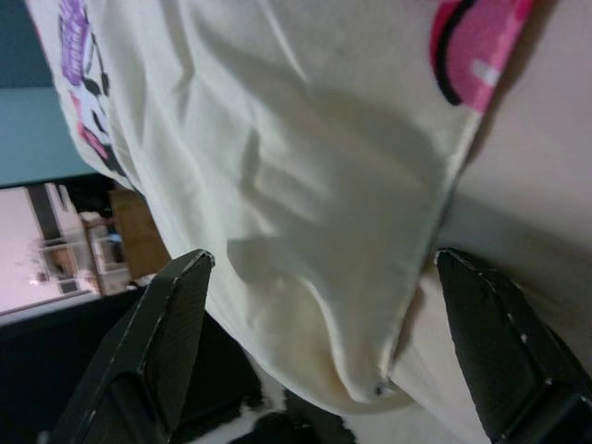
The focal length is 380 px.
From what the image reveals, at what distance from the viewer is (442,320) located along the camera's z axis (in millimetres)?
108

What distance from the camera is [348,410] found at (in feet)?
0.434

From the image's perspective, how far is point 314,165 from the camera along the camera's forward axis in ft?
0.321

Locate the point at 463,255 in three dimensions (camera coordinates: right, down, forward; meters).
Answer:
(0.040, 0.008, 0.096)

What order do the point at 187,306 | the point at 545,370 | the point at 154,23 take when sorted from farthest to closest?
the point at 154,23 → the point at 187,306 → the point at 545,370

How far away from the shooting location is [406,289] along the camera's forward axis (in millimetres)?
113

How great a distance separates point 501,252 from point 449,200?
0.018 meters

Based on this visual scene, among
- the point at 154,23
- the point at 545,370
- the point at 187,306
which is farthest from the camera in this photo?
the point at 154,23

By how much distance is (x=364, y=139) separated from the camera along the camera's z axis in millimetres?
92

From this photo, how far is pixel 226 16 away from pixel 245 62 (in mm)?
11

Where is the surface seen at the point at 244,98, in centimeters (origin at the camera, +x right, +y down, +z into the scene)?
(-1.6, -3.2, 9.8)

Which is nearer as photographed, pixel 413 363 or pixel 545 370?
pixel 545 370

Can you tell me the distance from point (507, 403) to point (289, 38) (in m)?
0.089

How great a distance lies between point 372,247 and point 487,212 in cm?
3.1

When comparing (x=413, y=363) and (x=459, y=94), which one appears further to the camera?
(x=413, y=363)

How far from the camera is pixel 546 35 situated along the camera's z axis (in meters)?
0.070

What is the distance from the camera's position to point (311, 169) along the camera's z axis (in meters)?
0.099

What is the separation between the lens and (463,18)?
73 mm

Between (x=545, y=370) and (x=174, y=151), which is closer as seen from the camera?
(x=545, y=370)

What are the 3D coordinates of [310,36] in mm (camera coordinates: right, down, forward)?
(1, -41, 83)

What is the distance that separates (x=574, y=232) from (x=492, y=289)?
23mm

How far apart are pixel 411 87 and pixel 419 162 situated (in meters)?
0.018

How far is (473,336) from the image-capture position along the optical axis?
8.6 cm
